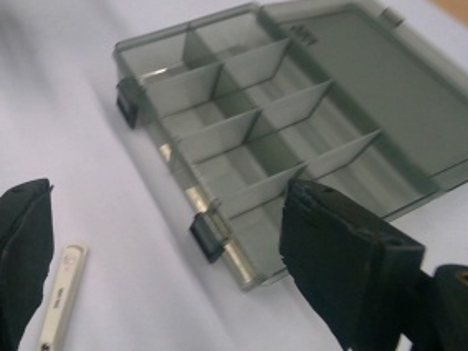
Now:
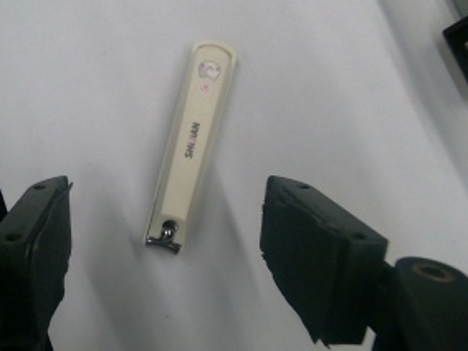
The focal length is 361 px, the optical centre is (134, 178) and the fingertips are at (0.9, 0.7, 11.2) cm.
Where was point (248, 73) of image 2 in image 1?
[96, 255]
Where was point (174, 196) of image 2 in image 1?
[47, 329]
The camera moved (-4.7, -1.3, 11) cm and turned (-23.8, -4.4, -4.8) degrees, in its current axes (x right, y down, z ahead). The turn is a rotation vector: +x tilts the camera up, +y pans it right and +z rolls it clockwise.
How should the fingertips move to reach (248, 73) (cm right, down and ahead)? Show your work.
Same point in image 1: (96, 255)
Lens distortion: small
With the camera's turn undone = (96, 255) rotated by (23.8, 4.4, 4.8) degrees = (124, 101)
Parallax in x = 124 − 248 = -124 px
Pixels from centre = 124 − 134 = -10 px
Depth = (focal length × move right − pixels from centre × move ahead) ÷ parallax = (361 × (-4.7) − (-10) × 11) ÷ (-124) = (-1696.7 − (-110)) ÷ (-124) = -1586.7 ÷ (-124) = 12.8 cm
Right of the camera = (x − centre x) × depth ÷ focal length = (248 − 134) × 12.8 ÷ 361 = 4.0 cm
Down from the camera = (y − centre y) × depth ÷ focal length = (73 − 178) × 12.8 ÷ 361 = -3.7 cm
From the fingertips = (right, down, depth) − fingertips = (4.0, -3.7, 12.8) − (0.9, 0.7, 11.2) = (3.1, -4.4, 1.6) cm
Between the fingers? no
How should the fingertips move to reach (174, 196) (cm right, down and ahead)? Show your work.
Same point in image 1: (47, 329)
Lens distortion: small
With the camera's turn undone = (47, 329) rotated by (23.8, 4.4, 4.8) degrees = (76, 164)
Parallax in x = 76 − 174 = -98 px
Pixels from centre = 76 − 134 = -58 px
Depth = (focal length × move right − pixels from centre × move ahead) ÷ parallax = (361 × (-4.7) − (-58) × 11) ÷ (-98) = (-1696.7 − (-638)) ÷ (-98) = -1058.7 ÷ (-98) = 10.8 cm
Right of the camera = (x − centre x) × depth ÷ focal length = (174 − 134) × 10.8 ÷ 361 = 1.2 cm
Down from the camera = (y − centre y) × depth ÷ focal length = (196 − 178) × 10.8 ÷ 361 = 0.5 cm
From the fingertips = (right, down, depth) − fingertips = (1.2, 0.5, 10.8) − (0.9, 0.7, 11.2) = (0.3, -0.2, -0.4) cm
Between the fingers? yes
